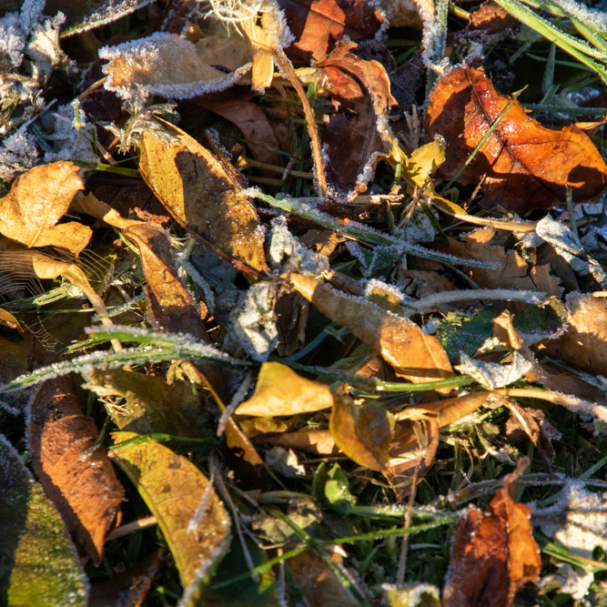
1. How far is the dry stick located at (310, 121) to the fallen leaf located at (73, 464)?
Roughly 141 mm in a straight line.
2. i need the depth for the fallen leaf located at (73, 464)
It's roughly 239 mm from the lens.
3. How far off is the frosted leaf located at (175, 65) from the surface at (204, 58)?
roughly 14 mm
